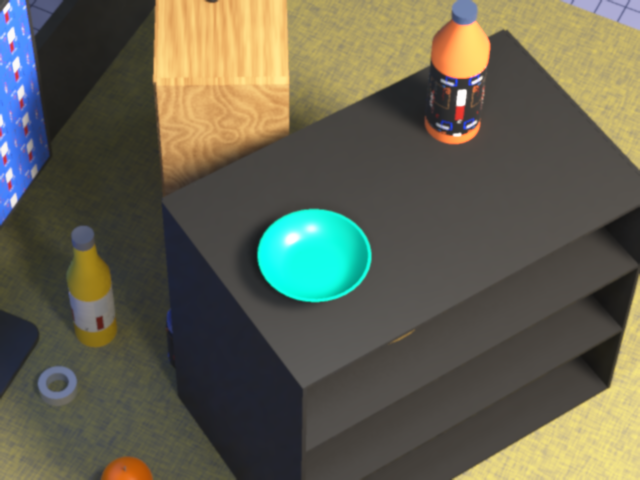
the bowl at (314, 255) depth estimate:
2.29 meters
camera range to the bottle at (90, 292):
2.64 meters
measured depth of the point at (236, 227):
2.32 meters
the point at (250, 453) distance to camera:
2.51 meters
